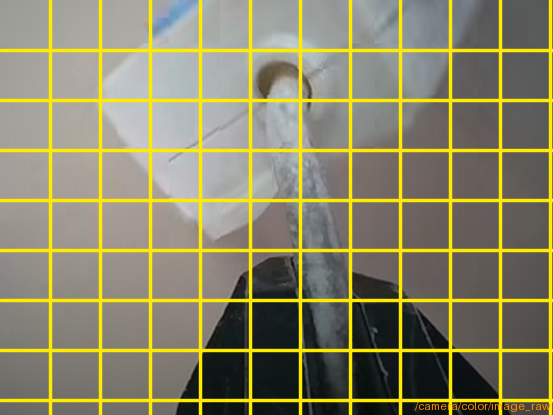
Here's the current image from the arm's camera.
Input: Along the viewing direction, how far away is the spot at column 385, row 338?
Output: Depth: 69 millimetres.
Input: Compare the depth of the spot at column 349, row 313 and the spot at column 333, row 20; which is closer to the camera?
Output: Pretty sure it's the spot at column 349, row 313.
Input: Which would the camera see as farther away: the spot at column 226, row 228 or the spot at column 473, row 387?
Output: That would be the spot at column 226, row 228.
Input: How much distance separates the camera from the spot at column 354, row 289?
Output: Looks like 81 millimetres.
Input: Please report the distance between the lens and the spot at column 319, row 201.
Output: The spot at column 319, row 201 sits about 88 millimetres away.
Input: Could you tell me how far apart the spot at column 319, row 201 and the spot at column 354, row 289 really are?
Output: 14 millimetres or so.
